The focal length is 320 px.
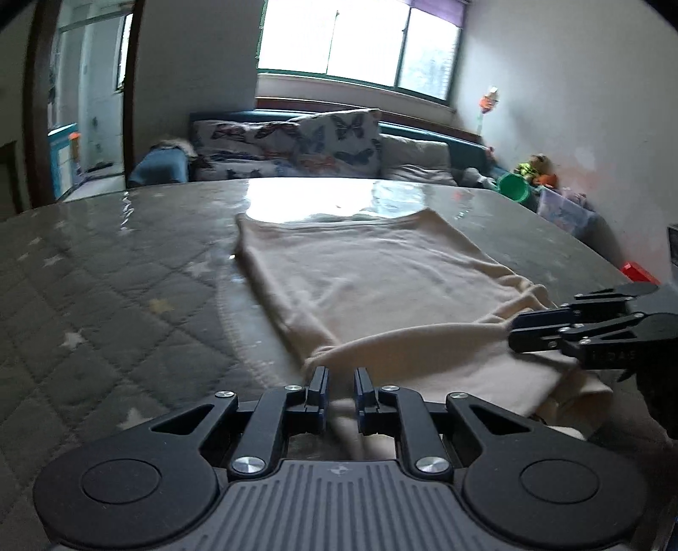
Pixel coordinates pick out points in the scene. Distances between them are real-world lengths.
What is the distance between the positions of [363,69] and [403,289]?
2931 mm

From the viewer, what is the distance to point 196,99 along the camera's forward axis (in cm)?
147.8

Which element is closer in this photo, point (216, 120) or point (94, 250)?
point (94, 250)

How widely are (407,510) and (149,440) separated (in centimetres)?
6.0

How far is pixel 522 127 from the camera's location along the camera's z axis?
208.1 cm

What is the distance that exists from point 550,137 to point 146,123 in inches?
113.54

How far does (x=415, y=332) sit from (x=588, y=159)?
2.479m

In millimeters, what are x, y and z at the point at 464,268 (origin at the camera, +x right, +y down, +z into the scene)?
(142, -35, 346)

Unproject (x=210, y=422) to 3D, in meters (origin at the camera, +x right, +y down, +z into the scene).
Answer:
(-0.037, 0.035, 0.078)

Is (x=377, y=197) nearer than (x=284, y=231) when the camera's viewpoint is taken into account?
No

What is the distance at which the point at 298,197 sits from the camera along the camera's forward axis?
46.7 centimetres

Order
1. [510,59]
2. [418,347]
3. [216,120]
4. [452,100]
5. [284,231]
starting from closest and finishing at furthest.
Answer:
[418,347]
[284,231]
[216,120]
[510,59]
[452,100]

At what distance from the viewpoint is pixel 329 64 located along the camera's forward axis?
7.274ft

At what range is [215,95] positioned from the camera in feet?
4.970

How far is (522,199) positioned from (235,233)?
2267 mm

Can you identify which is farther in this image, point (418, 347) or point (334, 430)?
point (418, 347)

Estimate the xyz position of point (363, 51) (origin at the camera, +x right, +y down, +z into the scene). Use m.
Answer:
(0.199, -2.247, 2.217)

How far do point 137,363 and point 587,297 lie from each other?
1.178ft

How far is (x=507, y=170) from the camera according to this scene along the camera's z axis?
233.9 centimetres

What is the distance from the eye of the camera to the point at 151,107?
1.381 meters

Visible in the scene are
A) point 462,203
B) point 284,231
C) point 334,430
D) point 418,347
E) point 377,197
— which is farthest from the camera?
point 462,203

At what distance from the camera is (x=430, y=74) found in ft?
8.336

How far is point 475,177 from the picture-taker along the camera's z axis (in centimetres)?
214.1
